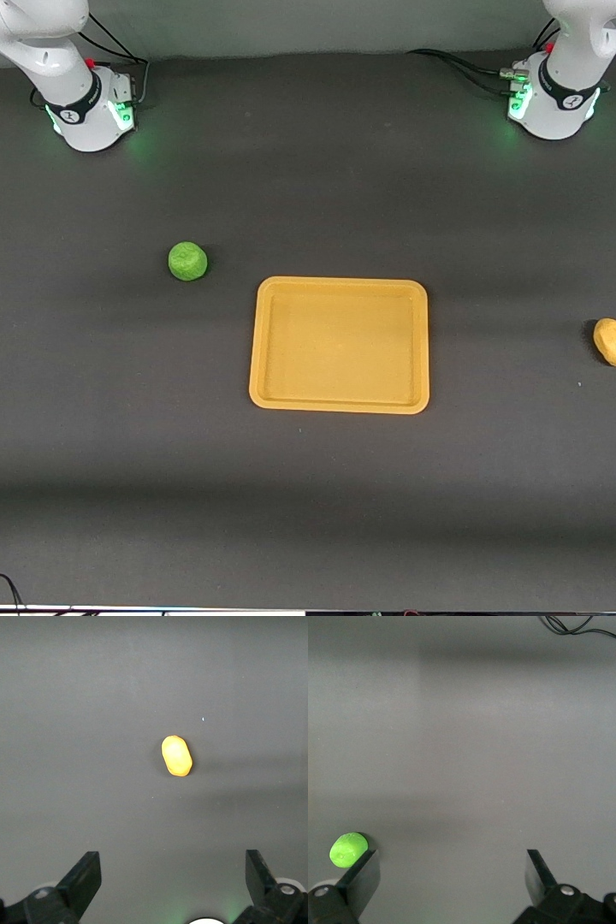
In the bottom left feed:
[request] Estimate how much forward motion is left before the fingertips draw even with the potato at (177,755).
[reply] I'd say 37.0cm.
